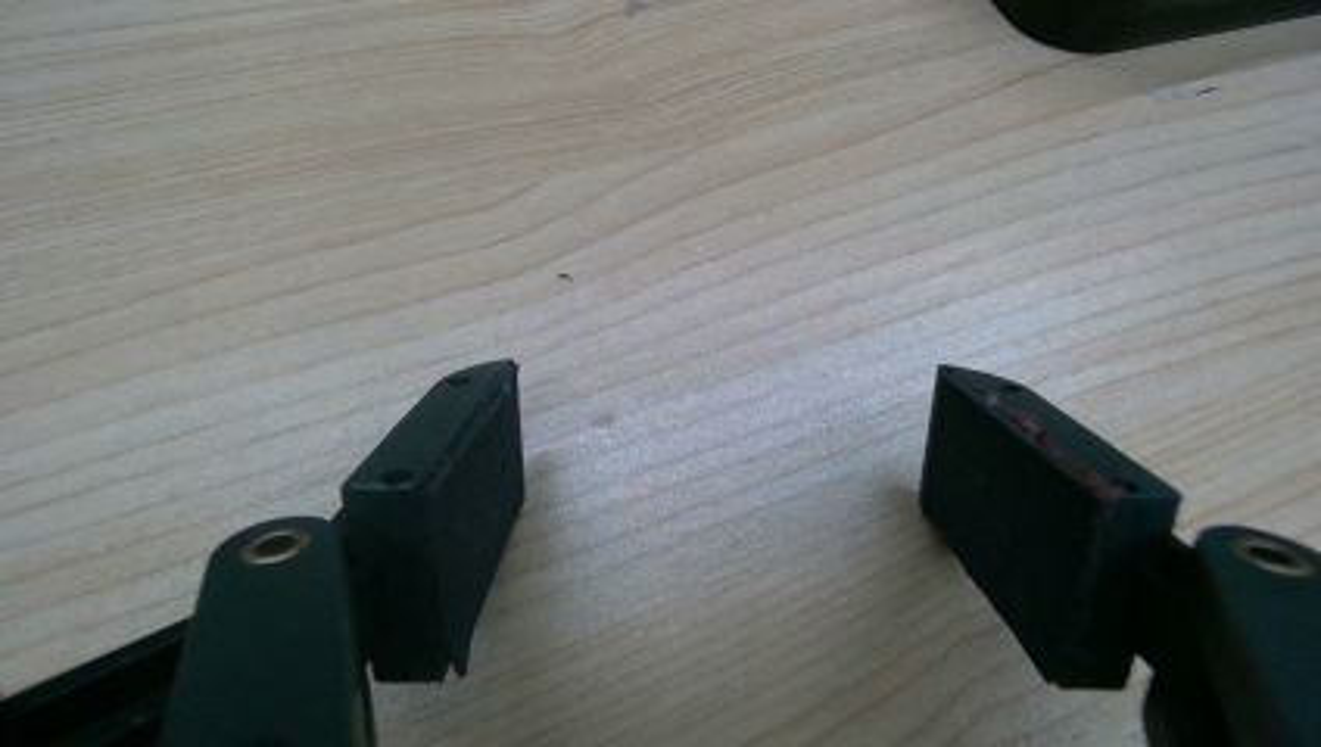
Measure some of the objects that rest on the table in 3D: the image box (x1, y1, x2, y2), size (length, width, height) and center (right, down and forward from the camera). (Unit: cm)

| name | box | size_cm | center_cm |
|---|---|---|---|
| black plastic object | [919, 367, 1181, 688] | [4.0, 0.8, 4.4] | [4.4, 1.9, 8.6] |

